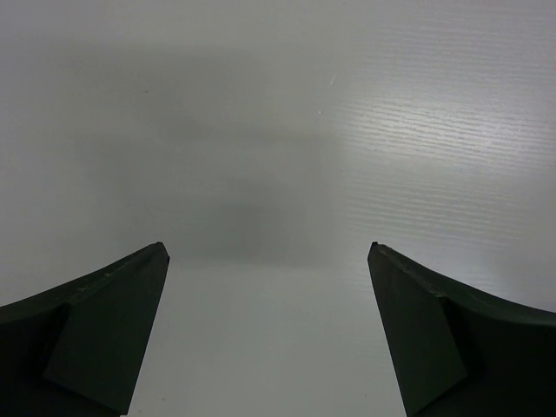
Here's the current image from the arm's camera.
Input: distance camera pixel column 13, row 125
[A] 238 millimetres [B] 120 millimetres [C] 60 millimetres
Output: [A] 238 millimetres
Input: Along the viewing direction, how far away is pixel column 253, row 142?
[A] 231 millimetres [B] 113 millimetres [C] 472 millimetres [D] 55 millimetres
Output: [A] 231 millimetres
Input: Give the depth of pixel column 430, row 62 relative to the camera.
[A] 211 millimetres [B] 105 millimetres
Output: [A] 211 millimetres
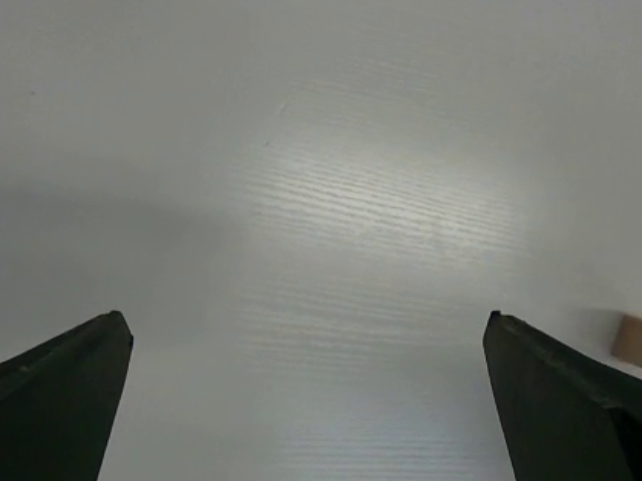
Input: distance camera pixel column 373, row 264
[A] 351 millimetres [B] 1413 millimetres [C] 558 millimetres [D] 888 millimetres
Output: [A] 351 millimetres
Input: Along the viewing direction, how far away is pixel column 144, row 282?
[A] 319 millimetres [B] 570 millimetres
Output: [A] 319 millimetres
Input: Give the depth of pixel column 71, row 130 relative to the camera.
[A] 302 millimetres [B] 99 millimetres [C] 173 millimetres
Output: [A] 302 millimetres
